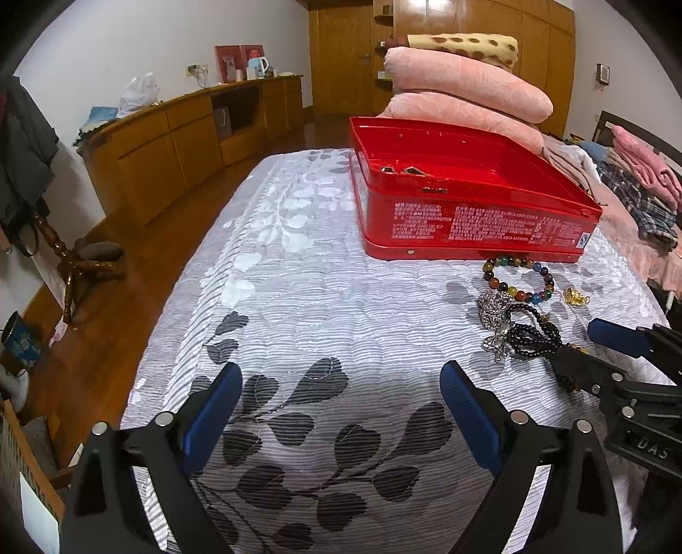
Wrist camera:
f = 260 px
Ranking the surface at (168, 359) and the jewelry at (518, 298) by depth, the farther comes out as the jewelry at (518, 298).
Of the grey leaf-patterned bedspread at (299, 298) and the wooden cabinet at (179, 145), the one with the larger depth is the wooden cabinet.
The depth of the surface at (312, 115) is 3.04 m.
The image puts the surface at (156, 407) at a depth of 0.11 m.
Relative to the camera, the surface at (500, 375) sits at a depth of 0.13 m.
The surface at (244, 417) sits 0.11 m from the camera.
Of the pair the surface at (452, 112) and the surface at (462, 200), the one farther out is the surface at (452, 112).
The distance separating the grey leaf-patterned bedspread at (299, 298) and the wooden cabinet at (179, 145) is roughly 1.57 m.
